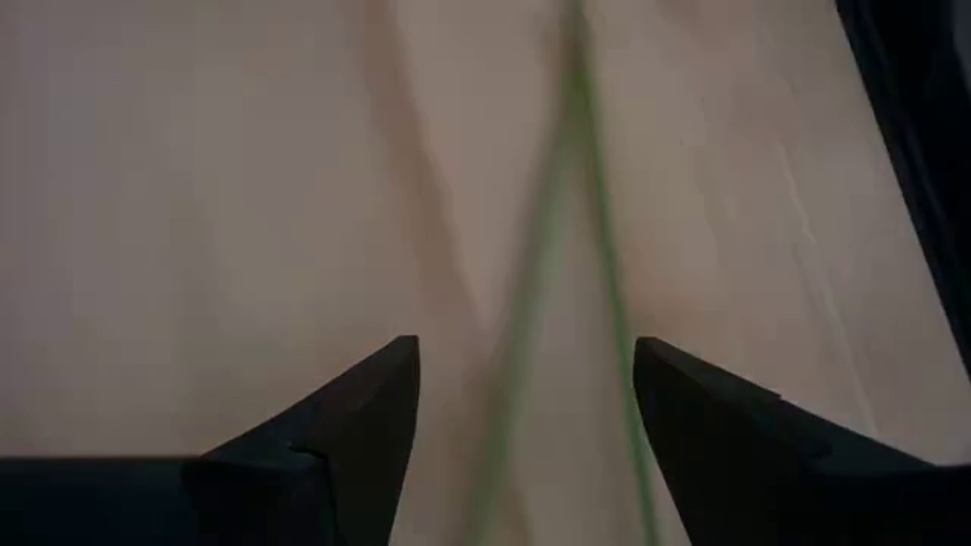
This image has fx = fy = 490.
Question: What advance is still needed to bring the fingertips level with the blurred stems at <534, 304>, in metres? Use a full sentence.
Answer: Along the tool axis, the blurred stems at <534, 304> sits beyond the tool tip by 0.043 m.

